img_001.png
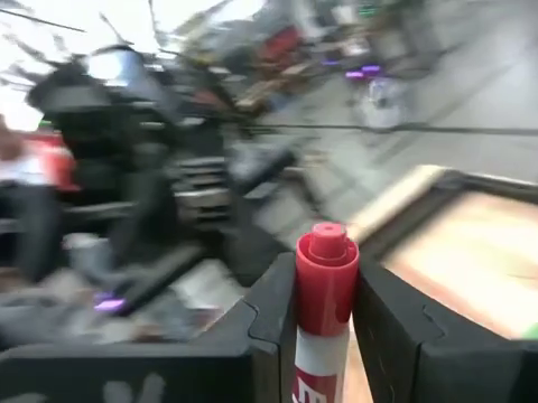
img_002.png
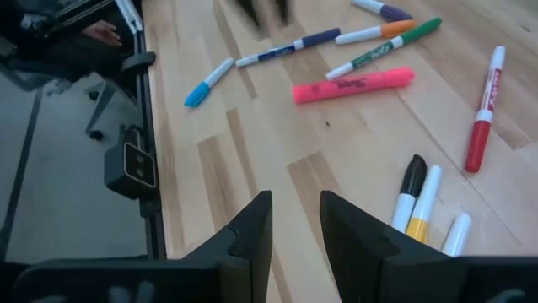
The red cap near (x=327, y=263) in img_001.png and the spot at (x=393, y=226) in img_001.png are 0.6 meters apart.
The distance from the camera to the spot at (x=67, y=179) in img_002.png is 1.5 meters.
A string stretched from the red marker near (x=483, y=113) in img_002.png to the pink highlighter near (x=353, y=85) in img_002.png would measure 0.1 meters.
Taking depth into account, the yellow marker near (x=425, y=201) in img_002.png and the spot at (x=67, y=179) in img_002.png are 1.8 meters apart.
